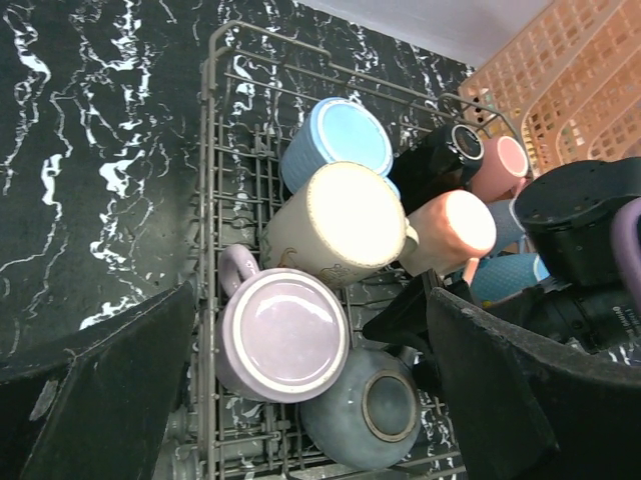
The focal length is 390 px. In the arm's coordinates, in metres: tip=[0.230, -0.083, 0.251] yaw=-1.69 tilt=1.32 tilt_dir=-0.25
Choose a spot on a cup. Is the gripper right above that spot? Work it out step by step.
Cup: pixel (281, 325)
Where the gripper would land: (213, 347)
Error right in the picture: about 0.047 m
Error up in the picture: about 0.019 m
Picture right, in the arm's axes = (cos(yaw), sin(yaw)) = (cos(-1.69), sin(-1.69)) = (-0.119, -0.993)
Picture up, in the arm's axes = (-sin(yaw), cos(yaw)) = (0.993, -0.119)
Move = error right * picture right + error up * picture up = 0.047 * (-0.119, -0.993) + 0.019 * (0.993, -0.119) = (0.013, -0.049) m
Goal = tip + move = (0.230, -0.083) + (0.013, -0.049) = (0.243, -0.132) m
Length of the move = sqrt(0.013^2 + (-0.049)^2) = 0.051 m
Lined up (within 0.02 m)? 0.051 >= 0.02, so no
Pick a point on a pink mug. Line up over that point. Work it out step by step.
Pink mug: pixel (504, 167)
Where the gripper would land: (213, 347)
Error right in the picture: about 0.325 m
Error up in the picture: about 0.237 m
Picture right, in the arm's axes = (cos(yaw), sin(yaw)) = (cos(-1.69), sin(-1.69)) = (-0.119, -0.993)
Picture up, in the arm's axes = (-sin(yaw), cos(yaw)) = (0.993, -0.119)
Move = error right * picture right + error up * picture up = 0.325 * (-0.119, -0.993) + 0.237 * (0.993, -0.119) = (0.197, -0.351) m
Goal = tip + move = (0.230, -0.083) + (0.197, -0.351) = (0.427, -0.434) m
Length of the move = sqrt(0.197^2 + (-0.351)^2) = 0.403 m
Lined up before the move (within 0.02 m)? 0.403 >= 0.02, so no
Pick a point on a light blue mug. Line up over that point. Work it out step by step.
Light blue mug: pixel (339, 132)
Where the gripper would land: (213, 347)
Error right in the picture: about 0.101 m
Error up in the picture: about 0.219 m
Picture right, in the arm's axes = (cos(yaw), sin(yaw)) = (cos(-1.69), sin(-1.69)) = (-0.119, -0.993)
Picture up, in the arm's axes = (-sin(yaw), cos(yaw)) = (0.993, -0.119)
Move = error right * picture right + error up * picture up = 0.101 * (-0.119, -0.993) + 0.219 * (0.993, -0.119) = (0.205, -0.126) m
Goal = tip + move = (0.230, -0.083) + (0.205, -0.126) = (0.435, -0.209) m
Length of the move = sqrt(0.205^2 + (-0.126)^2) = 0.241 m
Lined up before the move (within 0.02 m)? 0.241 >= 0.02, so no
